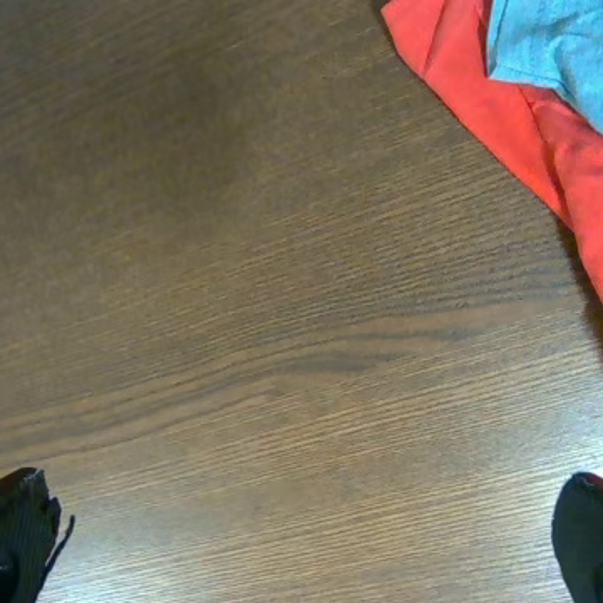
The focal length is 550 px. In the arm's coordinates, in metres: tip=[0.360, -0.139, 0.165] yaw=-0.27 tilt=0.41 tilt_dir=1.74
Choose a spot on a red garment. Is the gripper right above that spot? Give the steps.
Red garment: pixel (588, 181)
Spot straight below the gripper: (369, 349)
Offset right in the image ~ 0.091 m
Offset up in the image ~ 0.076 m
Image right, in the arm's axes = (cos(yaw), sin(yaw)) = (cos(-0.27), sin(-0.27)) = (0.964, -0.267)
Image up, in the arm's axes = (-sin(yaw), cos(yaw)) = (0.267, 0.964)
Move = offset right * image right + offset up * image up = 0.091 * (0.964, -0.267) + 0.076 * (0.267, 0.964) = (0.108, 0.049) m
Goal = tip + move = (0.360, -0.139) + (0.108, 0.049) = (0.468, -0.090) m
Distance to move = sqrt(0.108**2 + 0.049**2) = 0.119 m
Lined up (within 0.02 m)? 0.119 >= 0.02, so no
